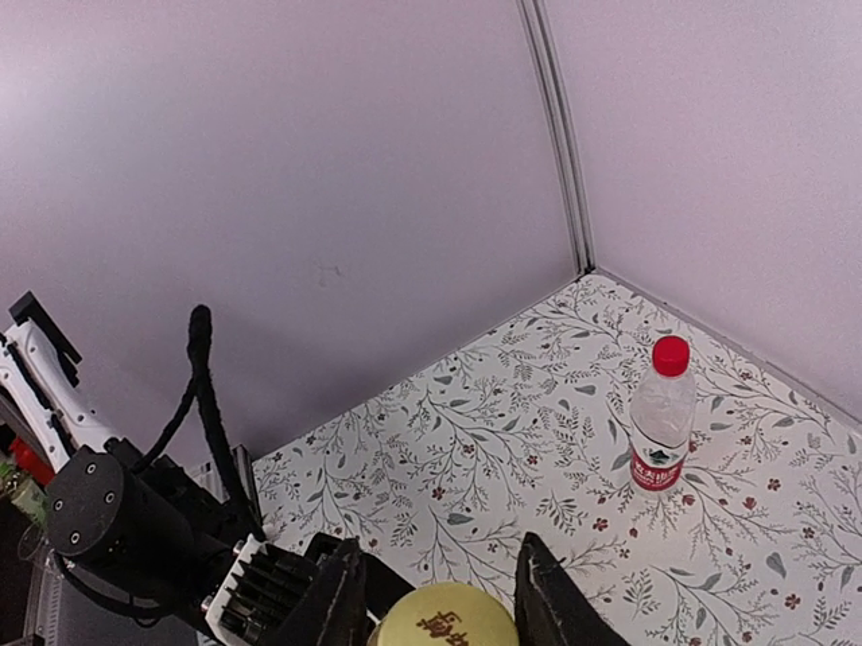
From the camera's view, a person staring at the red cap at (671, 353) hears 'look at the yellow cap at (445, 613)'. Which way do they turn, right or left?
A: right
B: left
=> B
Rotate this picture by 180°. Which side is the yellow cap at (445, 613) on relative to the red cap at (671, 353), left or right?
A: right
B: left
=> A
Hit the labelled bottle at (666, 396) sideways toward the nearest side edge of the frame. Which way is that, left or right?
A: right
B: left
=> A
